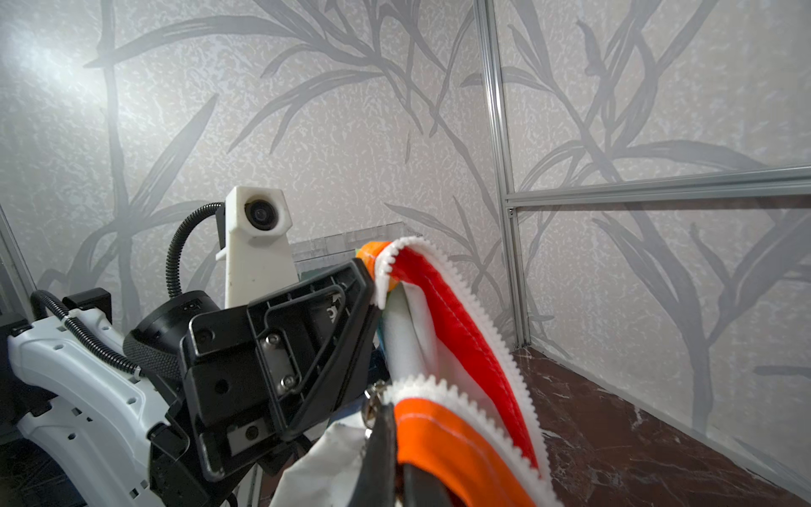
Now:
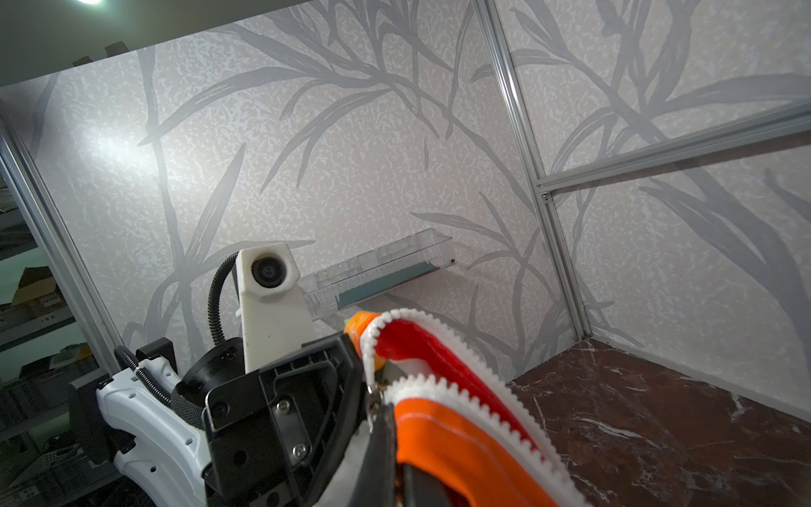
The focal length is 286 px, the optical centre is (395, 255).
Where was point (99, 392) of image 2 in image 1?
[12, 339]
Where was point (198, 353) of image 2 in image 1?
[133, 313]
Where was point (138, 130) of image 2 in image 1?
[87, 49]
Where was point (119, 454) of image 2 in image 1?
[29, 416]
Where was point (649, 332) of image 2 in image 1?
[579, 347]
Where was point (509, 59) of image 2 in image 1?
[499, 73]
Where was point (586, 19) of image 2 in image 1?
[574, 55]
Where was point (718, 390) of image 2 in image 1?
[625, 403]
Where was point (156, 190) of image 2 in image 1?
[102, 124]
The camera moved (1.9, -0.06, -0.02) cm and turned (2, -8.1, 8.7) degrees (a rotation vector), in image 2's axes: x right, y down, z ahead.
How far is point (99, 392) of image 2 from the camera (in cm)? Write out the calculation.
In image 1: (12, 339)
Lens distortion: small, but non-square pixels can throw off triangulation
Depth by eye ≈ 29.9 cm
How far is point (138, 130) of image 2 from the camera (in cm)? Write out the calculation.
In image 1: (87, 49)
Lens distortion: small, but non-square pixels can throw off triangulation
Depth by eye ≈ 58.3 cm
